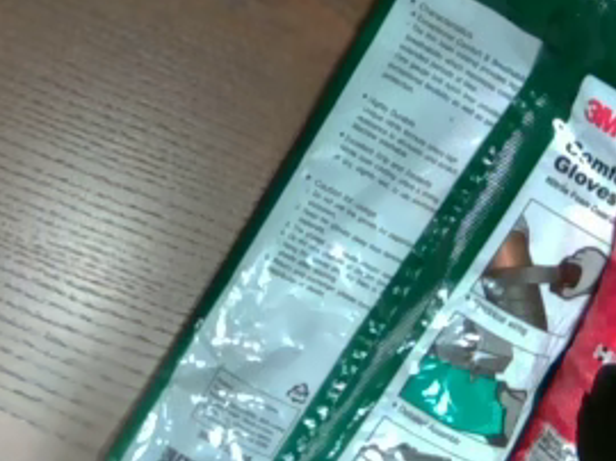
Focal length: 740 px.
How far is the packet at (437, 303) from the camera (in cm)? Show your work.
Physical size ≈ 11.9 cm
Opposite edges: (267, 192), (542, 371)
Size in the image = √((542 - 267)² + (371 - 192)²) = 328 px
Depth = focal length · physical size / size in the image = 740 · 11.9 / 328 = 26.8 cm
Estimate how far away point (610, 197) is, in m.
0.255
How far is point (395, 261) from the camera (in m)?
0.262
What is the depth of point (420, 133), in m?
0.252
